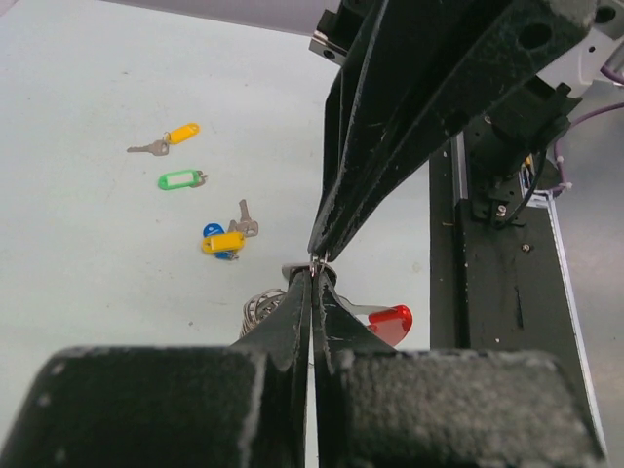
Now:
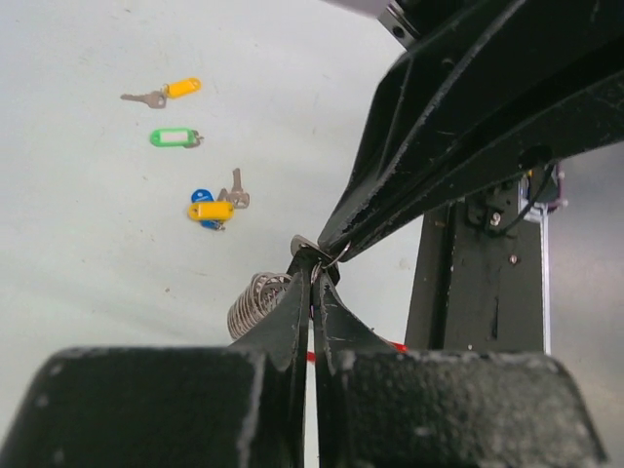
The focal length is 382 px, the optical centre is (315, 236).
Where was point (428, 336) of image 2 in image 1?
[453, 333]
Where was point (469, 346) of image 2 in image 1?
[496, 340]
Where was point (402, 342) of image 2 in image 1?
[427, 341]
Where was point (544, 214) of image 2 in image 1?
[550, 198]
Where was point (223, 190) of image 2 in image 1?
[232, 221]
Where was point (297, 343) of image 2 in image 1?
on the gripper
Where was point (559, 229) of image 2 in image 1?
[568, 212]
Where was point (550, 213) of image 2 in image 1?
[556, 197]
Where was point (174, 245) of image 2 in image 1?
[192, 279]
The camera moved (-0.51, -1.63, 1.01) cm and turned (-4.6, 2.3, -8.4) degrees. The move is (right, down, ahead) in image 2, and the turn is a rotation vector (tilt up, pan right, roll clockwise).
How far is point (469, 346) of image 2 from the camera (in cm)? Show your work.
Match in image 1: (496, 340)
Lens distortion: small
Without the rotation = (496, 340) rotated by (4.6, -2.3, 8.4) degrees = (460, 329)
Disparity in y = 329 - 346 = -17 px
Pixels from centre = 329 - 236 = 93 px
Depth = (focal length · move down - pixels from centre · move ahead) / disparity = (382 · (-1.63) - 93 · 1.01) / (-17) = (-622.66 - 93.93) / (-17) = -716.59 / (-17) = 42.2 cm
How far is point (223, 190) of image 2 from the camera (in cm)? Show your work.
Match in image 1: (232, 221)
Lens distortion: small
Without the rotation = (232, 221) rotated by (4.6, -2.3, 8.4) degrees = (221, 177)
Disparity in y = 177 - 190 = -13 px
Pixels from centre = 177 - 236 = -59 px
Depth = (focal length · move down - pixels from centre · move ahead) / disparity = (382 · (-1.63) - (-59) · 1.01) / (-13) = (-622.66 - (-59.59)) / (-13) = -563.07 / (-13) = 43.3 cm
